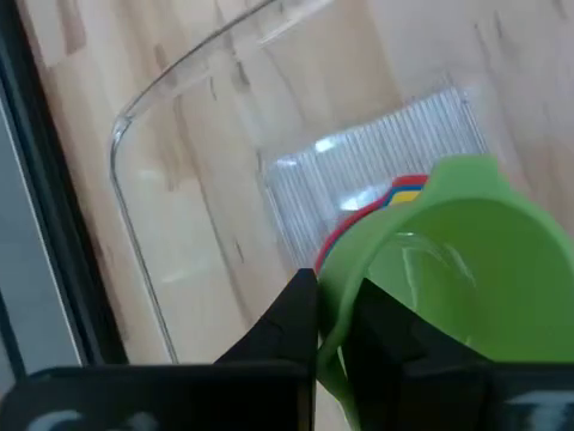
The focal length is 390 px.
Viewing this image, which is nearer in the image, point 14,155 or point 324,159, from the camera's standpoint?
point 324,159

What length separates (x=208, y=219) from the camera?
0.805 ft

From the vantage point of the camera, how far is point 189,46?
0.796 ft

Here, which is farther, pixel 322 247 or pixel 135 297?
pixel 135 297

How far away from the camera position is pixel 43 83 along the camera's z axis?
28.2 centimetres

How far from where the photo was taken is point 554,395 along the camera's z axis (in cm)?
3.5

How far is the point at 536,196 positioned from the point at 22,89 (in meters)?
0.329

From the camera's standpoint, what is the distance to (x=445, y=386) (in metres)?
0.043

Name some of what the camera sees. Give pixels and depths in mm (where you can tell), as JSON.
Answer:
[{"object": "yellow cup", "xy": [401, 193]}, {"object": "green cup", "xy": [478, 275], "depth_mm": 125}]

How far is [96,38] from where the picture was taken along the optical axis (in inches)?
10.45

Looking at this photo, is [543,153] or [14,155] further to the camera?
[14,155]

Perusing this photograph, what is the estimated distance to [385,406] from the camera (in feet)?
0.206

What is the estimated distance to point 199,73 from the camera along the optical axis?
0.793 feet

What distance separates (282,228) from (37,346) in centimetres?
166.7

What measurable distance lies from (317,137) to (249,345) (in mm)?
171

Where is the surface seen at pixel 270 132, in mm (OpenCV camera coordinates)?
(-9, -49, 229)

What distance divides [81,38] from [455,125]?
0.251 meters

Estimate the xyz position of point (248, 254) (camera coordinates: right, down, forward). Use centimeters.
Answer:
(-2.4, 2.4, 23.8)
